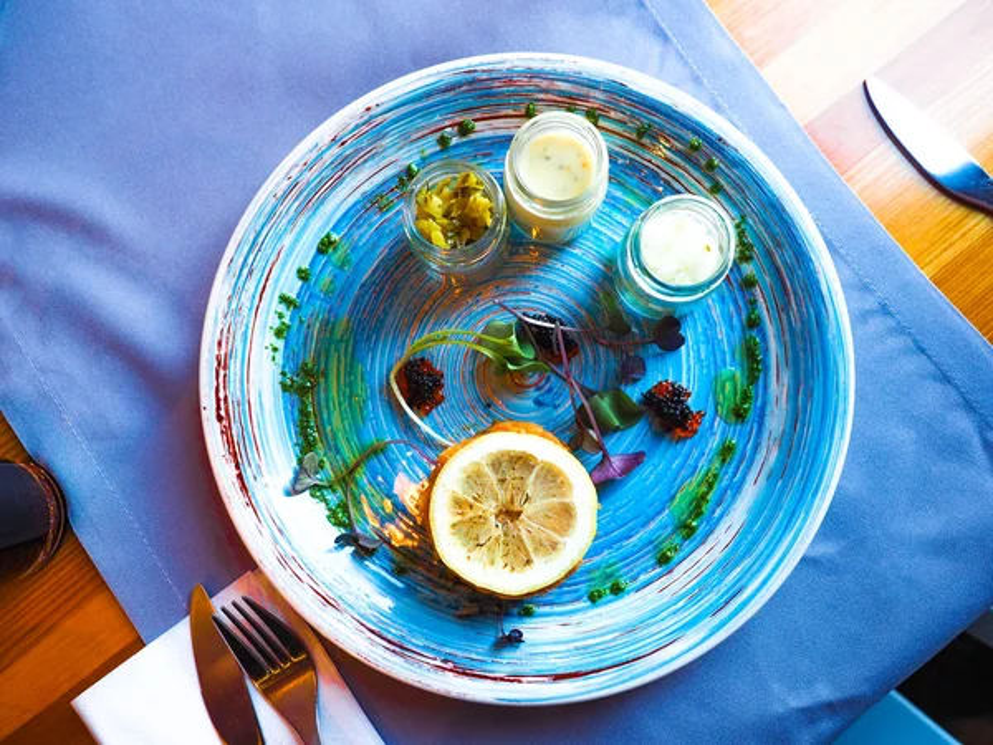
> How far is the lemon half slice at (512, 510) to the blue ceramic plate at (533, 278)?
0.107 m
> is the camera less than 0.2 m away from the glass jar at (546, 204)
no
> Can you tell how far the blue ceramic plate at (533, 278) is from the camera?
0.503 m
